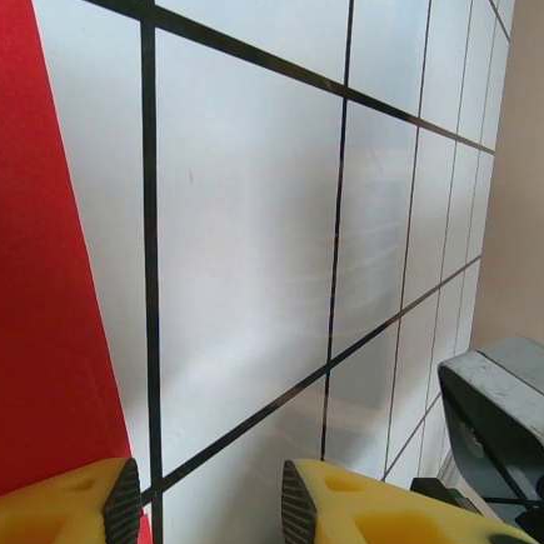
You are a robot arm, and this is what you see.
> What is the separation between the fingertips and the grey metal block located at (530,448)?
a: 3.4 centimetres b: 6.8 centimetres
b
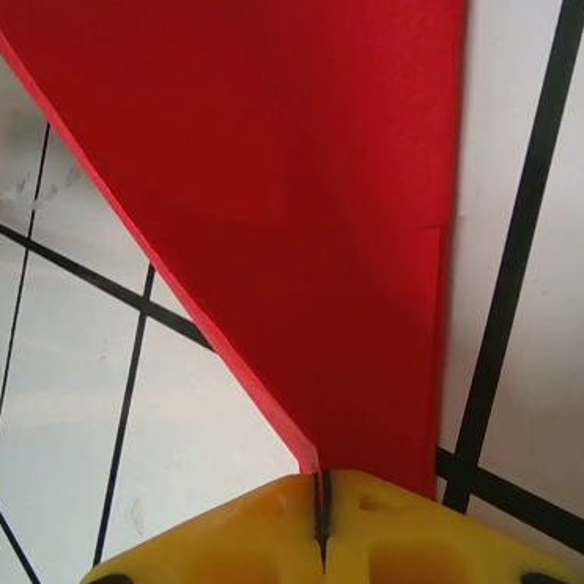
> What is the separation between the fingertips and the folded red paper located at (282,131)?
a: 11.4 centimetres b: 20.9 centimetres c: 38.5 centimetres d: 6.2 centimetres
d
